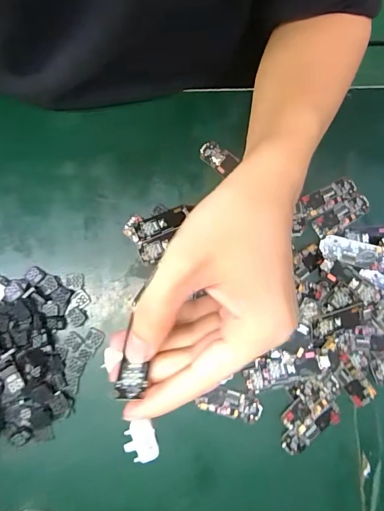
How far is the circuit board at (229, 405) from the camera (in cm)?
29.8
